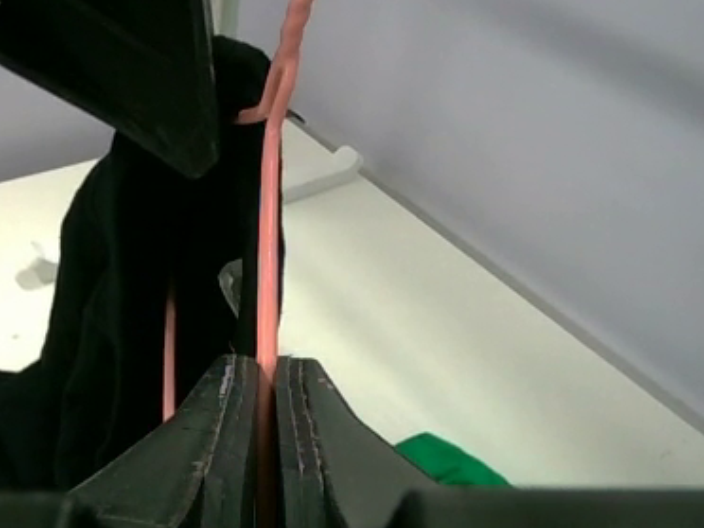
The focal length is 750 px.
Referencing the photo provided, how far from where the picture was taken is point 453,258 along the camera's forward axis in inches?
28.66

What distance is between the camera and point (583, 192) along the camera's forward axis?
0.662m

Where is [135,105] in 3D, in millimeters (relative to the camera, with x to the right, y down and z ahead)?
(-58, -43, 195)

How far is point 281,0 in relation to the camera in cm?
86.8

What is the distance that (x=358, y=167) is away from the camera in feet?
2.660

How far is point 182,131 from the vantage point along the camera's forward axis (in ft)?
0.666

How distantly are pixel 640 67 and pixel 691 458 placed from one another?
29.5 cm

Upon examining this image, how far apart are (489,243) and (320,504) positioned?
27.32 inches

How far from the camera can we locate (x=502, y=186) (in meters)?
0.727

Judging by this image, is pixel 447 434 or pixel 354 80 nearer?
pixel 447 434

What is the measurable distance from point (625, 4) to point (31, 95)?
54.7 cm

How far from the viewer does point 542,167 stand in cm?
68.7

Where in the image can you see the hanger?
(271, 195)

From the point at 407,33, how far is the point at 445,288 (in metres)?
0.266

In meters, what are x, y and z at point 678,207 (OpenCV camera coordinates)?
(0.249, -0.043, 0.602)

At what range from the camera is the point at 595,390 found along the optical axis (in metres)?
0.615

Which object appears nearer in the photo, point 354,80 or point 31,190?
point 31,190

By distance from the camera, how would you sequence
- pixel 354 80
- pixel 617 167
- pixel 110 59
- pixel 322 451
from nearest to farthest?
pixel 322 451 → pixel 110 59 → pixel 617 167 → pixel 354 80
